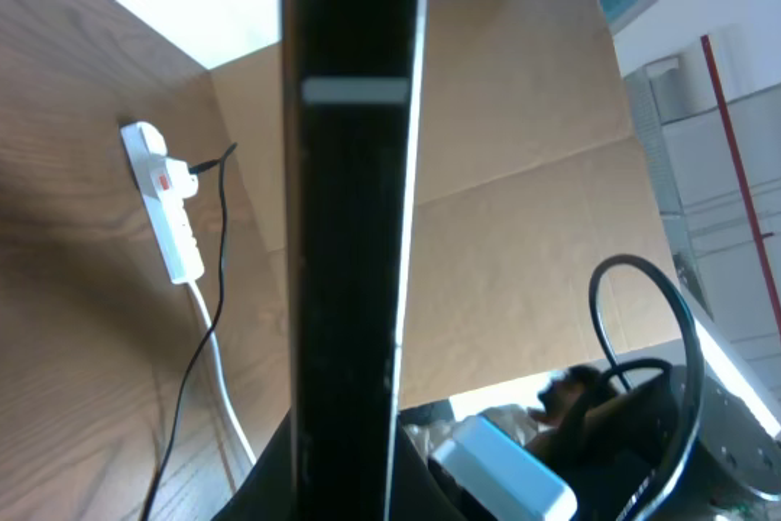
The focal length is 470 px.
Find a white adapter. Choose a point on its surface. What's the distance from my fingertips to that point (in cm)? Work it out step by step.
Where the fingertips would meet: pixel (335, 427), depth ≈ 9.5 cm
White adapter: pixel (168, 183), depth ≈ 56.0 cm
Ahead = object depth - fingertip depth = 56.0 - 9.5 = 46.5 cm
Right of the fingertips ≈ -20.4 cm
Down from the fingertips ≈ -12.7 cm
Total distance = √(ahead² + right² + down²) = √(46.5² + (-20.4)² + (-12.7)²) = 52.3 cm
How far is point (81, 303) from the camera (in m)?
0.423
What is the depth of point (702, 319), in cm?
253.7
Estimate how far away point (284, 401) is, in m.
0.859
